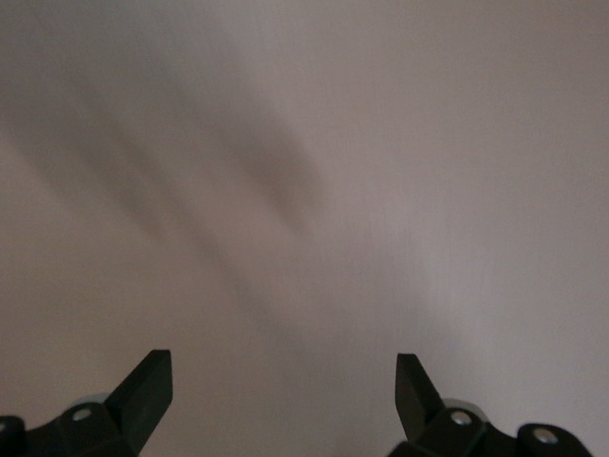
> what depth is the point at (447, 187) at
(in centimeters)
25.1
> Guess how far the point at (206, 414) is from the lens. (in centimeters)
29.2
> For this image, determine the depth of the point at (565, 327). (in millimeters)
283
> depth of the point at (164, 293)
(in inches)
10.4
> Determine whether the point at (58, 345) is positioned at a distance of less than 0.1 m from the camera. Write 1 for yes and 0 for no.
0
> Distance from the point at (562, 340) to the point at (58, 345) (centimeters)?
37.2
